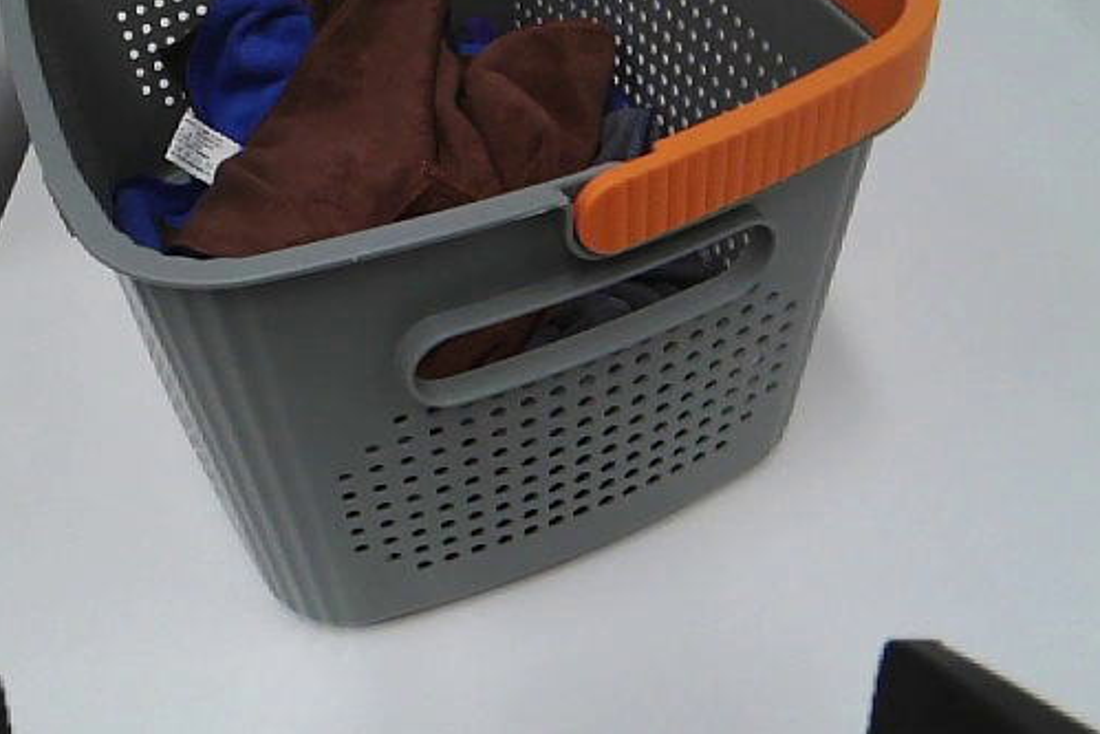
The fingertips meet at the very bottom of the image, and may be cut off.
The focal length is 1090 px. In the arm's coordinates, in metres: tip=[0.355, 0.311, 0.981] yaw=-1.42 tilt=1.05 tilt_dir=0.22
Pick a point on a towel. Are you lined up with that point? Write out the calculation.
Towel: at (369, 120)
Going straight down, the gripper lands: below the picture
Error right in the picture ≈ -0.043 m
Error up in the picture ≈ 0.381 m
Picture right, in the arm's axes = (cos(yaw), sin(yaw)) = (cos(-1.42), sin(-1.42)) = (0.150, -0.989)
Picture up, in the arm's axes = (-sin(yaw), cos(yaw)) = (0.989, 0.150)
Move = error right * picture right + error up * picture up = -0.043 * (0.150, -0.989) + 0.381 * (0.989, 0.150) = (0.370, 0.100) m
Target = tip + move = (0.355, 0.311) + (0.370, 0.100) = (0.725, 0.411) m
Length of the move = sqrt(0.370^2 + 0.100^2) = 0.383 m
Lined up (within 0.02 m)? 0.383 >= 0.02, so no
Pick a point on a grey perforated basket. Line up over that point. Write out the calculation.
Grey perforated basket: at (569, 450)
Going straight down, the gripper lands: below the picture
Error right in the picture ≈ 0.032 m
Error up in the picture ≈ 0.184 m
Picture right, in the arm's axes = (cos(yaw), sin(yaw)) = (cos(-1.42), sin(-1.42)) = (0.150, -0.989)
Picture up, in the arm's axes = (-sin(yaw), cos(yaw)) = (0.989, 0.150)
Move = error right * picture right + error up * picture up = 0.032 * (0.150, -0.989) + 0.184 * (0.989, 0.150) = (0.187, -0.004) m
Target = tip + move = (0.355, 0.311) + (0.187, -0.004) = (0.542, 0.307) m
Length of the move = sqrt(0.187^2 + (-0.004)^2) = 0.187 m
Lined up before moving (within 0.02 m)? 0.187 >= 0.02, so no
